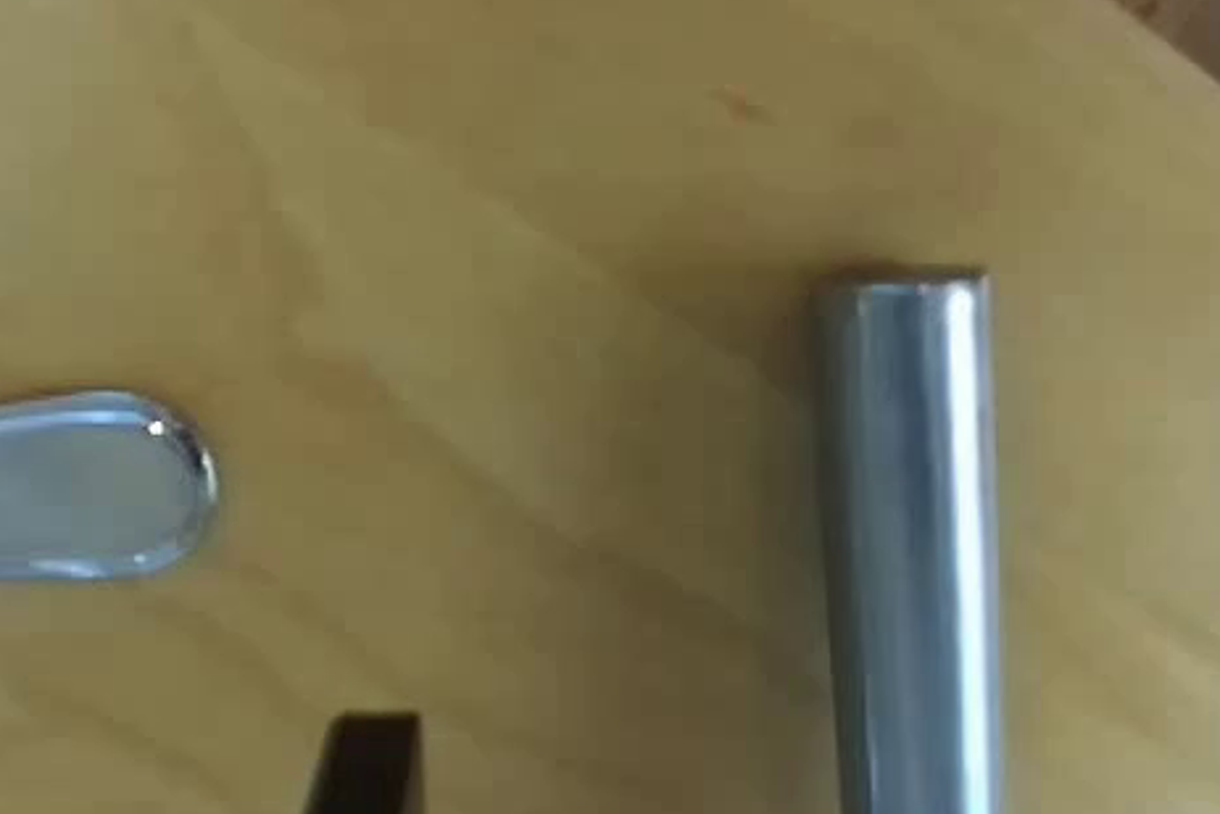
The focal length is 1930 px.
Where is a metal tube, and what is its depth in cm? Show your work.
Pixel: (910, 483)
Edge pixels: (839, 746), (1000, 741)
Apparent size = √((1000 − 839)² + (746 − 741)²) = 161 px
True size ≈ 2.1 cm
Depth = focal length × true size / apparent size = 1930 × 2.1 / 161 = 25.2 cm
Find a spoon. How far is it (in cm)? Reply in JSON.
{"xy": [32, 491], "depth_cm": 24.3}
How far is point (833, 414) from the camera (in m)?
0.243
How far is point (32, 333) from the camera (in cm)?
24.0
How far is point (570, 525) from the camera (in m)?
0.257
